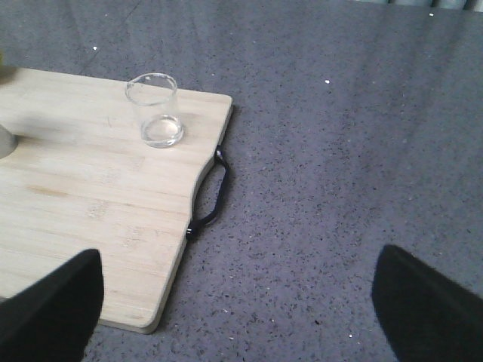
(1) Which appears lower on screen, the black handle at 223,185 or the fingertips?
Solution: the fingertips
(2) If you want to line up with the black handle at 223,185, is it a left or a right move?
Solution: left
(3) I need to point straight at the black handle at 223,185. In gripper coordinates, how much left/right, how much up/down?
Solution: left: 0.017 meters, down: 0.067 meters
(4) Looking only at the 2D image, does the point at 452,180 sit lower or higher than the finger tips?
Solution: higher
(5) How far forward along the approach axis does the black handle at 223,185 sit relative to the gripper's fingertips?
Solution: ~0.235 meters
